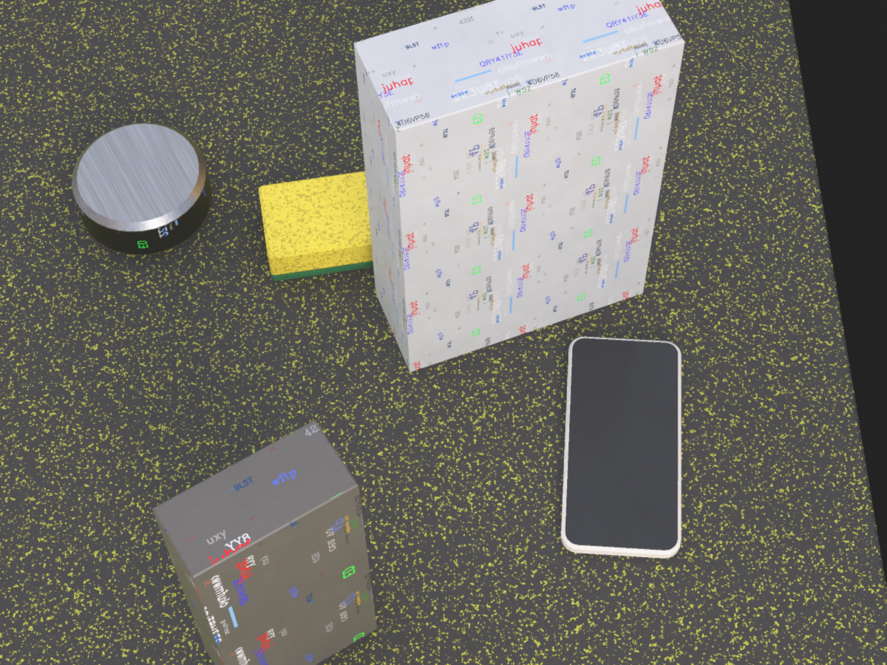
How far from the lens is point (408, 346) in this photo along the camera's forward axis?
1002 mm

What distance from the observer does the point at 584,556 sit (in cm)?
96.5

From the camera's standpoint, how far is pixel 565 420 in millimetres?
1010

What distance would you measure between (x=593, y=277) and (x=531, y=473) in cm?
12.5

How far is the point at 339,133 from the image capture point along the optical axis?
1.123m

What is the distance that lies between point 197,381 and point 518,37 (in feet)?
1.025

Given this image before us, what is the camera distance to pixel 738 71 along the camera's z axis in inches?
45.12

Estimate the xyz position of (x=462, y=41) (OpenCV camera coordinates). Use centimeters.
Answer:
(1.0, -14.7, 85.2)

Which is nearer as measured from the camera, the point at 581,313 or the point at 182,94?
the point at 581,313

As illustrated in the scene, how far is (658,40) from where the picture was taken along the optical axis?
2.791ft

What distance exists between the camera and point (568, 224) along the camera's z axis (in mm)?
954

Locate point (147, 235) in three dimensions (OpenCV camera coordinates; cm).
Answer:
(-18.5, -6.1, 105.2)

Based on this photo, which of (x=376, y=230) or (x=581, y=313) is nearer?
(x=376, y=230)

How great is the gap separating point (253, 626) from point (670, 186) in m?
0.426

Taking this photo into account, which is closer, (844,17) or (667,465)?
(667,465)

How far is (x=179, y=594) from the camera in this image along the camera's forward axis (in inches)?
37.66

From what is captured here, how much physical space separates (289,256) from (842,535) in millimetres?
370
